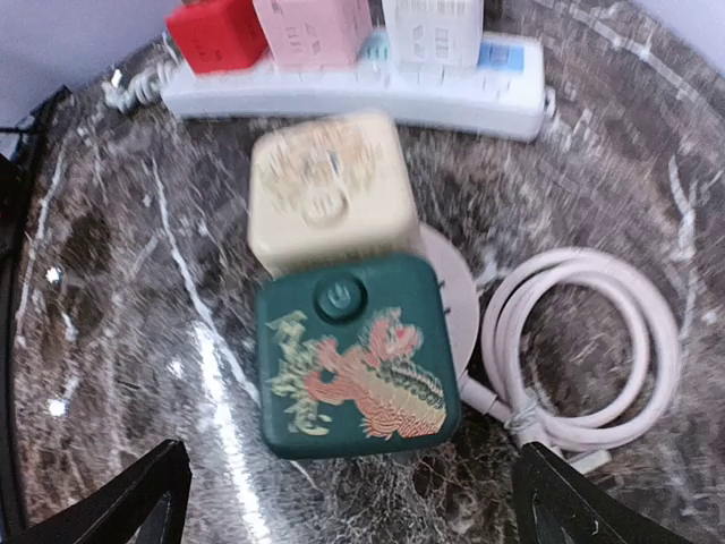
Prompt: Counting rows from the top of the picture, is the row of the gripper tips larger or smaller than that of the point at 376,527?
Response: The row number is smaller for the gripper tips.

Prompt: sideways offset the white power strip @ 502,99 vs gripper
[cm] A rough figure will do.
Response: 9 cm to the right.

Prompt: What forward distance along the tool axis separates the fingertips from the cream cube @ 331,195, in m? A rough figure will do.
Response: 0.06 m along the approach axis.

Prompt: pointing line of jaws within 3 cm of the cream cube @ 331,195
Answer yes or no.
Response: No.

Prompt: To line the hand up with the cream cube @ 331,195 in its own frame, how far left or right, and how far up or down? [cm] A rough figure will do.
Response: The gripper should go 1 cm to the left and 6 cm up.

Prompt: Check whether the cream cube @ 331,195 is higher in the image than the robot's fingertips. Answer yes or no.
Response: Yes.

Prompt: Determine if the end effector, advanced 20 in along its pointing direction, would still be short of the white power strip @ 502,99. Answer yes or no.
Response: No.

